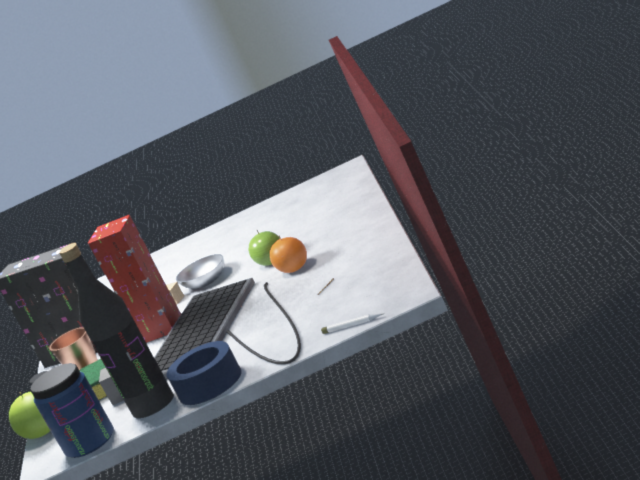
the bowl at column 201, row 272 → the bottle at column 117, row 340 length (centimeters): 55
viewer distance to the bottle at column 117, row 340 (centimeters): 234
sensor-to-bowl at column 201, row 272 distance (centimeters): 287
point column 485, row 101 vs the box at column 135, row 277 closest: box at column 135, row 277
viewer distance to the jar at column 71, row 410 (centimeters): 232
the jar at column 71, row 410 / the box at column 135, row 277 distance (centimeters): 38
